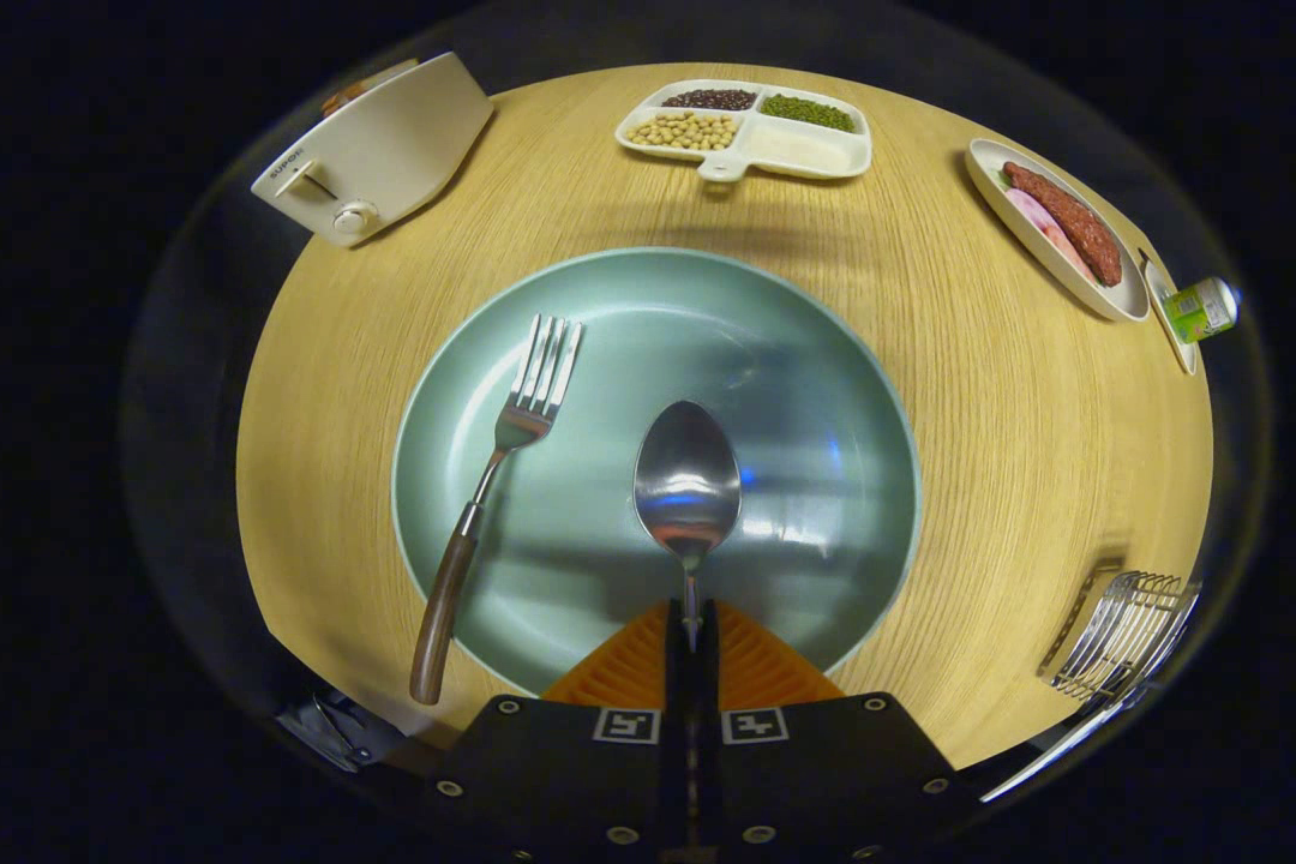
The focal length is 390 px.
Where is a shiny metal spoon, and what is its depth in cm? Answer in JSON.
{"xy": [687, 463], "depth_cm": 14.5}
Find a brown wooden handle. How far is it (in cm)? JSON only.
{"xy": [436, 631], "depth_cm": 11.7}
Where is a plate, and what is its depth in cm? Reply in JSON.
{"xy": [708, 334], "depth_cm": 15.6}
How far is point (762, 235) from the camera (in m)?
0.171
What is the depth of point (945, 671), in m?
0.148
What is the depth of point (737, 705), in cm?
7.5
